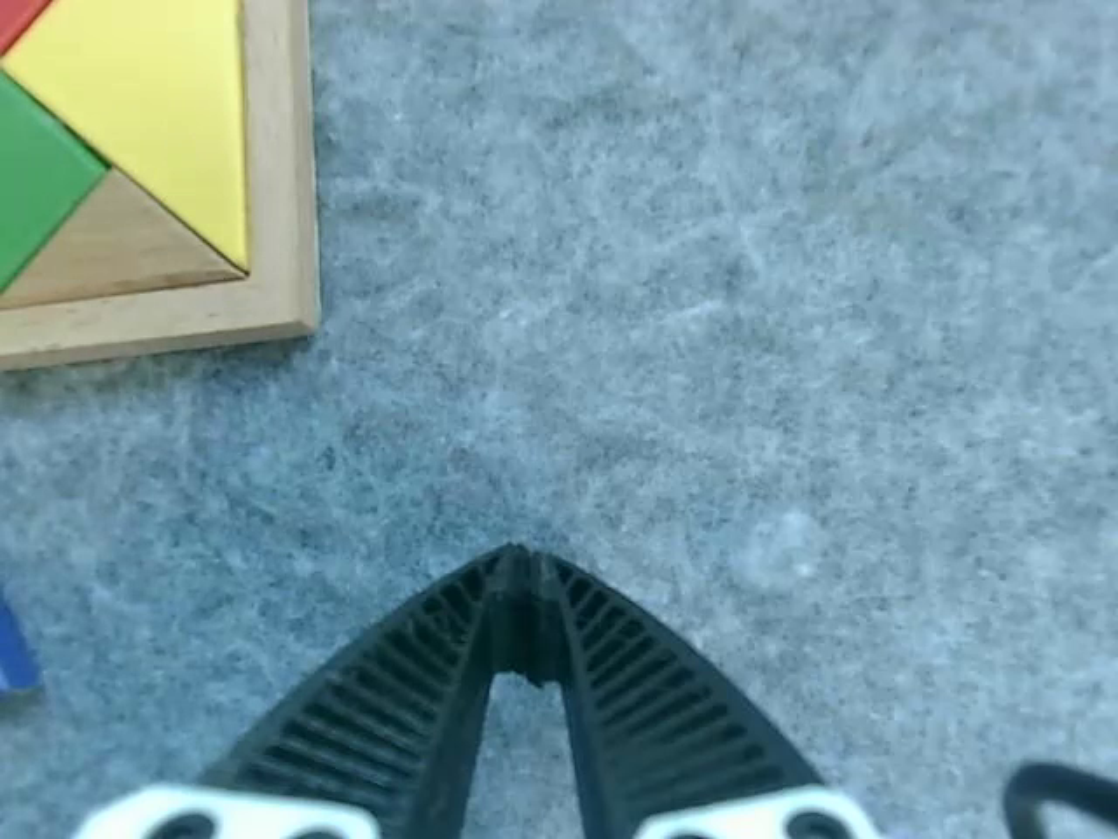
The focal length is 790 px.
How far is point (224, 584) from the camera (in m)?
0.142
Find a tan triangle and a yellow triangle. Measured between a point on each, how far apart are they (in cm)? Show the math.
Tan triangle: at (123, 245), depth ~ 14.5 cm
Yellow triangle: at (142, 74), depth ~ 14.9 cm
Difference across the image ~ 3.3 cm
Depth difference = 14.9 - 14.5 = 0.4 cm
Total distance = sqrt(difference across the image**2 + depth difference**2) = sqrt(3.3**2 + 0.4**2) = 3.3 cm
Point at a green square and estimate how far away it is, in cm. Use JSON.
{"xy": [48, 170], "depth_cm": 14.7}
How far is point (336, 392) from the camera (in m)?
0.146
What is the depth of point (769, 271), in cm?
14.1
